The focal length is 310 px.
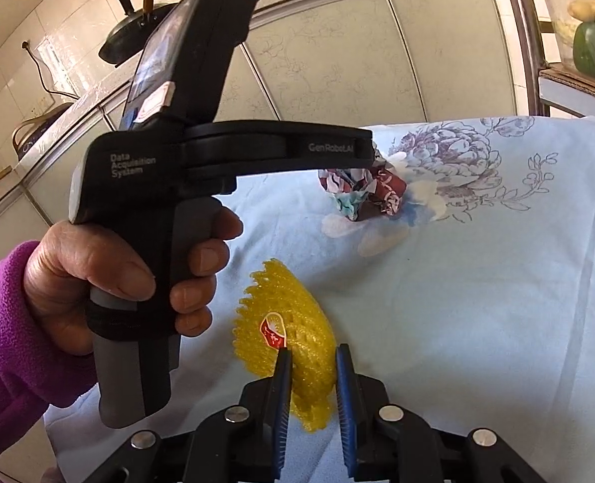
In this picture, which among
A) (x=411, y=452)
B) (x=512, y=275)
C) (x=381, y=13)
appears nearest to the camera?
(x=411, y=452)

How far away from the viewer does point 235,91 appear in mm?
696

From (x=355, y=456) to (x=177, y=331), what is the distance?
103 mm

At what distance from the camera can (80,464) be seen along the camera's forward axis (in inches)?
5.52

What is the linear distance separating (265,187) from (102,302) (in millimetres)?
255

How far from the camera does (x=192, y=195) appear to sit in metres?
0.110

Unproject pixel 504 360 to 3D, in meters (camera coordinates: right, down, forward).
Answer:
(0.094, 0.052, 0.109)

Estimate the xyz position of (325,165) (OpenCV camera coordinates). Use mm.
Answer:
(11, -32, 125)

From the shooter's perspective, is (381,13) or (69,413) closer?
(69,413)

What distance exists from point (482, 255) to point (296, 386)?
13.1cm

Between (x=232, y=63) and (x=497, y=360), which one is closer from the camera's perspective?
(x=497, y=360)

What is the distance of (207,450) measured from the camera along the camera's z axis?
5.9cm

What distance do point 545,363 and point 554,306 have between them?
34 millimetres

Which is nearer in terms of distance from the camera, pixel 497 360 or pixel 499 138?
pixel 497 360

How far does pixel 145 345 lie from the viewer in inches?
4.81

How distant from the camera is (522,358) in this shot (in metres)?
0.105

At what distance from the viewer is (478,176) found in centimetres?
21.7

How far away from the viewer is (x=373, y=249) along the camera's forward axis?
20.3 cm

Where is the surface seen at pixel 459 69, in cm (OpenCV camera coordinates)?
(46.2, -52.1, 71.7)

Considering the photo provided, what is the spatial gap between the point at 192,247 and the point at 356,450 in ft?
0.351

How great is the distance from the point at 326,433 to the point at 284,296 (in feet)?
0.221

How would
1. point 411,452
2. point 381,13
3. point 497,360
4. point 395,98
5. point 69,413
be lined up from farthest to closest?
point 395,98 > point 381,13 > point 69,413 > point 497,360 > point 411,452

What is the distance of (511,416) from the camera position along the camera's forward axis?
0.088 m
